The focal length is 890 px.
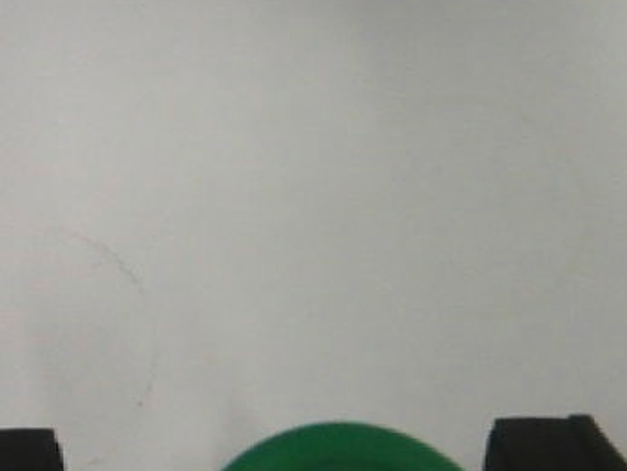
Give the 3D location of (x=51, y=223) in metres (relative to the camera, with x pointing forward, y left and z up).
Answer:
(0.205, 0.061, 0.003)

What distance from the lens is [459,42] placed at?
0.214 m

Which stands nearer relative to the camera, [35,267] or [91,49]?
[35,267]

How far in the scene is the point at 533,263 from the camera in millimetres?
199

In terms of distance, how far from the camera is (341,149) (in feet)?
0.695

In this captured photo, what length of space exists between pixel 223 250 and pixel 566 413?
0.266 ft

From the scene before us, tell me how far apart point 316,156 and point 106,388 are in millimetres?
72

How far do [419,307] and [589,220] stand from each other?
0.135ft

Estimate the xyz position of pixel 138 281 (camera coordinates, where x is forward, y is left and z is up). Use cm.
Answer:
(20.1, 4.0, -1.0)

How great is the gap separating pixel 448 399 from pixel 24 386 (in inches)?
3.59

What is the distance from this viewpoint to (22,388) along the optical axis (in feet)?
0.620

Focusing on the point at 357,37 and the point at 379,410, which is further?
the point at 357,37

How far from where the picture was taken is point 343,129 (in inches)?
8.39

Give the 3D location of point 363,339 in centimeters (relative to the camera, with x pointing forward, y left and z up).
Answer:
(20.3, -1.1, -2.4)

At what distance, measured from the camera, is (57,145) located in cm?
22.3

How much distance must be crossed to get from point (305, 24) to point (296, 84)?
0.015m

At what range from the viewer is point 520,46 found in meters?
0.211

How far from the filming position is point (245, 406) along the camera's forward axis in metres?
0.191

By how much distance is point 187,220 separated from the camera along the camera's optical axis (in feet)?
0.677

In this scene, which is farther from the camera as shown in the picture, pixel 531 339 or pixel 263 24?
pixel 263 24

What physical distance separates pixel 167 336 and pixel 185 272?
16mm
